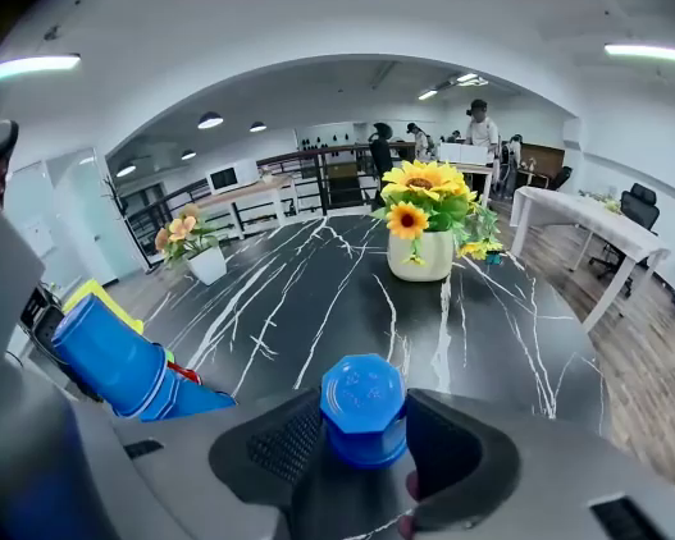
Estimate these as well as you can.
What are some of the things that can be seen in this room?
Potted flowers, blue cups, tables, an office chair, people and ceiling lights.
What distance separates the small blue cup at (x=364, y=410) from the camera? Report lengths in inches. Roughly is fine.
3 inches
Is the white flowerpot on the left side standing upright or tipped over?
Standing upright.
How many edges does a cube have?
Twelve.
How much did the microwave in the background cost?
The photo can't tell us that.
